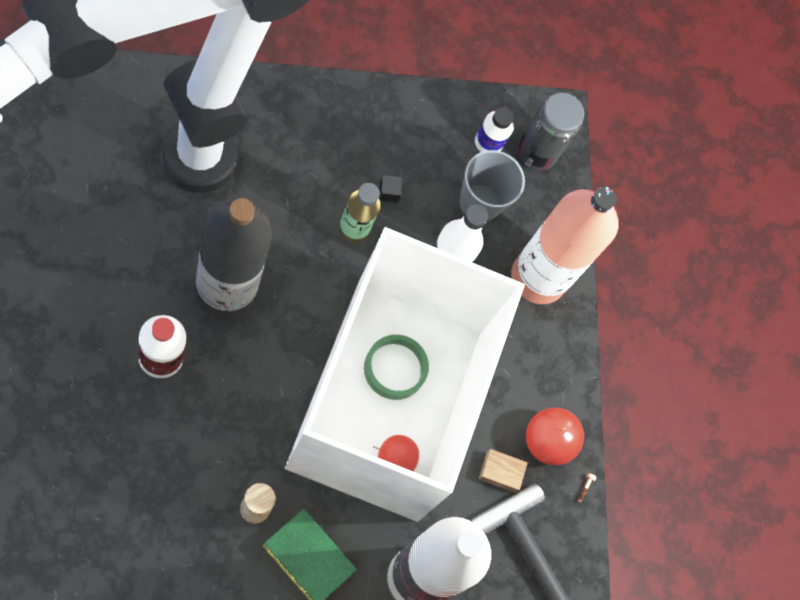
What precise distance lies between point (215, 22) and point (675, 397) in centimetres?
154.7

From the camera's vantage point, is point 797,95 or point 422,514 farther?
point 797,95

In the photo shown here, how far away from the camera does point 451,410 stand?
2018mm

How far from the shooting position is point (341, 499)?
195.1 cm

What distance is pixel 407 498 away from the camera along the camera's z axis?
1861mm

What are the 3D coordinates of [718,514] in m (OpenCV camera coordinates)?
(0.649, 0.437, 2.862)

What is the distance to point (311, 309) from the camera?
79.95 inches

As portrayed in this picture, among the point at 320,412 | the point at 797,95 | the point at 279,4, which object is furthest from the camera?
the point at 797,95

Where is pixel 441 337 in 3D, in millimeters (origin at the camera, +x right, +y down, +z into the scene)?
(61, 55, 2051)

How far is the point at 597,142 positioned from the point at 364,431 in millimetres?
1313

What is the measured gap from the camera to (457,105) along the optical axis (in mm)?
2179

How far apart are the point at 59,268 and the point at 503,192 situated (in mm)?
661

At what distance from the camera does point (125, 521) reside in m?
1.888

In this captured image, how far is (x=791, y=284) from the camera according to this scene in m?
3.061

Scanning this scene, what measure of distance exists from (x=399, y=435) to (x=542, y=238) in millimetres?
338

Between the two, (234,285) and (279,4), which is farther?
(234,285)

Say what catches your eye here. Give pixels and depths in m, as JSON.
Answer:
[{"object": "cylinder", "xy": [257, 503], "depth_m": 1.849}, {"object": "block", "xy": [390, 188], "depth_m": 2.082}]

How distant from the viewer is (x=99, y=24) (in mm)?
1646
